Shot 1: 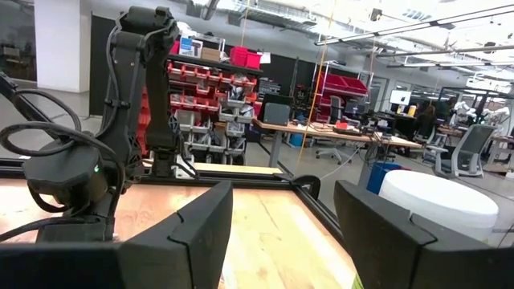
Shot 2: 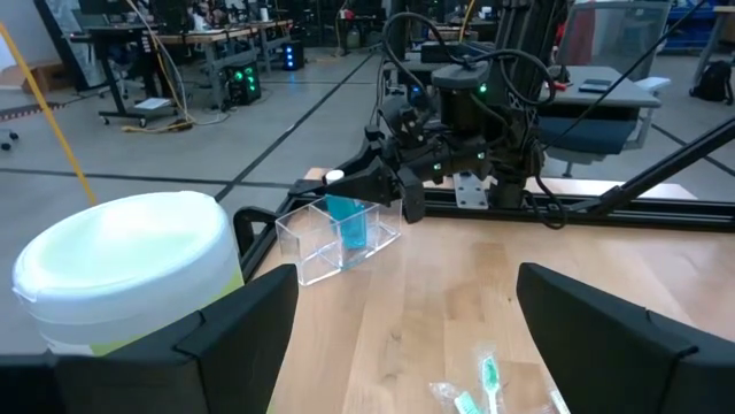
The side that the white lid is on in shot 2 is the left.
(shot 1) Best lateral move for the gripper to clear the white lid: left.
